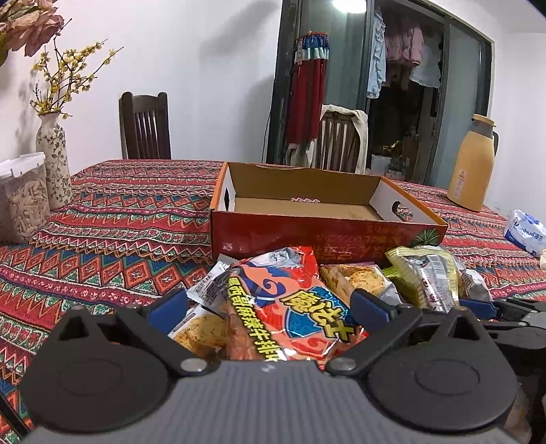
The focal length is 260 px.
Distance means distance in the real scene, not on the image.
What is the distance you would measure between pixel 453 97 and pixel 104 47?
2749 millimetres

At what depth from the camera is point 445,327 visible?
2.71 inches

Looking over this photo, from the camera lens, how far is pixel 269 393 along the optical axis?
0.049 m

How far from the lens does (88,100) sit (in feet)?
1.743

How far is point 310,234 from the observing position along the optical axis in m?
0.281

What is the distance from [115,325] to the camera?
0.259 ft

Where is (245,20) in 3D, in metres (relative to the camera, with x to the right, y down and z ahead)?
(-0.184, -1.576, 1.459)

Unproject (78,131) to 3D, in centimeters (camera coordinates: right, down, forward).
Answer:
(-53.3, -26.9, 52.4)

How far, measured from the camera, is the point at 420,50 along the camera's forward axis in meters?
1.914

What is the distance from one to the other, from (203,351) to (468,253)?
47.6cm

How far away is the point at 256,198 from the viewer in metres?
0.491

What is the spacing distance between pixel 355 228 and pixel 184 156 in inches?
62.33

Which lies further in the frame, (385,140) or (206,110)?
(385,140)

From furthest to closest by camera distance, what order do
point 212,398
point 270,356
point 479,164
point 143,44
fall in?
point 143,44, point 479,164, point 270,356, point 212,398

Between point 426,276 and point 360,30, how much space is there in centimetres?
232.4

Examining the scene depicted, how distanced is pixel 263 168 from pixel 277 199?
6.7 centimetres

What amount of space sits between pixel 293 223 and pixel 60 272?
0.965 ft

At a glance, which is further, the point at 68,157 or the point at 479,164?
the point at 479,164

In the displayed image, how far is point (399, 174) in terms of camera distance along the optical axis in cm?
358.0

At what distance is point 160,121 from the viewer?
106.0 cm

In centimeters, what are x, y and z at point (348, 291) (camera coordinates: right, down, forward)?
(6.9, 5.5, 20.9)

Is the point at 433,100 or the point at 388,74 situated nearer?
the point at 388,74

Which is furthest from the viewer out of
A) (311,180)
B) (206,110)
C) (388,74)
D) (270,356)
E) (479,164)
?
(388,74)
